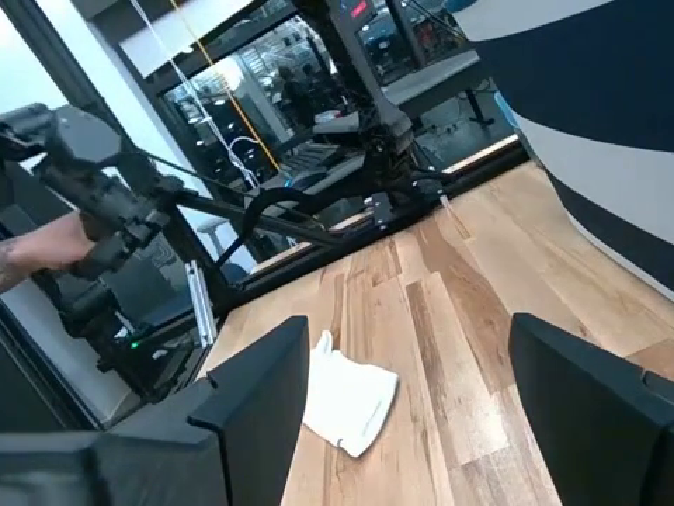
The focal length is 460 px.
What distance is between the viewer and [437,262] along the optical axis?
0.553 meters

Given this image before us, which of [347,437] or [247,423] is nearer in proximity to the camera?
[247,423]

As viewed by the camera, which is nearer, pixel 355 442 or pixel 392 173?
pixel 355 442

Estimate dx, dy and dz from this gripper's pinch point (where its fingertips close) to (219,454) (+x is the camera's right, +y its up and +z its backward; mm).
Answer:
(-34, -6, 49)

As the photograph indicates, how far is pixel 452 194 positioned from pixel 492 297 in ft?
1.067

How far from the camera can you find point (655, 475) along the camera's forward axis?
57 mm

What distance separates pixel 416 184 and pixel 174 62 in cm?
332.4

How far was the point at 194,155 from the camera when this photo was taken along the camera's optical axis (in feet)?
11.878

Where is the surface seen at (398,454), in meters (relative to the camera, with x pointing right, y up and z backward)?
(0.044, -0.142, -0.319)

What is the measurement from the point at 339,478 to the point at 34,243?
0.417 m

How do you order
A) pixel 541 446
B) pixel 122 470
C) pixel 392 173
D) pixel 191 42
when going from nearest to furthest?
pixel 122 470 < pixel 541 446 < pixel 392 173 < pixel 191 42

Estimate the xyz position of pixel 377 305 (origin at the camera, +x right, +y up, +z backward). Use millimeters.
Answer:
(48, -62, -535)

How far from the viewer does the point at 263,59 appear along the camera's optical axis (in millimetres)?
3549

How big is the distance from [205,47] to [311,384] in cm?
358.1

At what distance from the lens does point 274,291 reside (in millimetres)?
765

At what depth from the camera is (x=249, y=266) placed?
86.0 centimetres

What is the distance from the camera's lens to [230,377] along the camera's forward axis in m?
0.075

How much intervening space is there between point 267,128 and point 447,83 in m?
2.829

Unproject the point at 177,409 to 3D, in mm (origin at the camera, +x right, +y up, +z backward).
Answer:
(-22, -22, -65)

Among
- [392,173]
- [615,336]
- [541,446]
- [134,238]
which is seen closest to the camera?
[541,446]

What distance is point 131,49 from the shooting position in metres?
3.412

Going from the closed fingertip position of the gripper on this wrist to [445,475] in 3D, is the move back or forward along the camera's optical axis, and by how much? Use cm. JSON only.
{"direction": "forward", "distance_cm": 17.5}

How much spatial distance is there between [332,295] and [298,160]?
0.860 metres

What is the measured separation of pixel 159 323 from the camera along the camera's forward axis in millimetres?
877

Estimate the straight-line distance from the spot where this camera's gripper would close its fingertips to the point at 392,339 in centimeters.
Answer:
35.5

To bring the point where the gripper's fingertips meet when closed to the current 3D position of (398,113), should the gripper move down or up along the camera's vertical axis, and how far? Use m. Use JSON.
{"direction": "up", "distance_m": 0.236}
